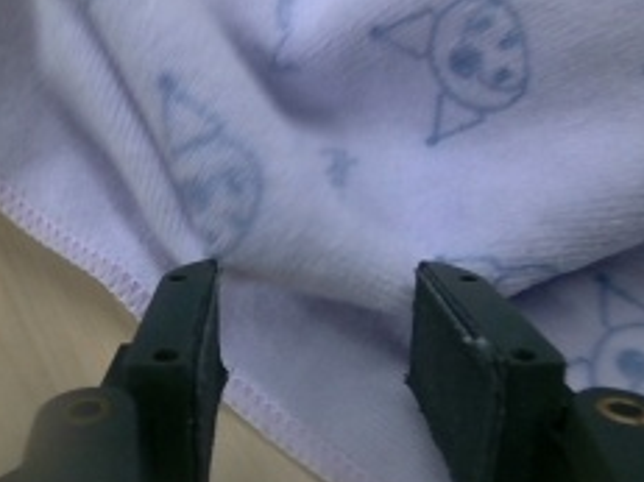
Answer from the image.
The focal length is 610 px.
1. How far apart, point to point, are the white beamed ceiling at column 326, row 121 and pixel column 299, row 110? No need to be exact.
no white beamed ceiling visible
2. what is distance of pixel column 221, row 96 to the camera
No need to be exact.
0.12 meters
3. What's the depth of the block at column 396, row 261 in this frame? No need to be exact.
can't see any block
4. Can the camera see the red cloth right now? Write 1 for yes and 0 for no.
0
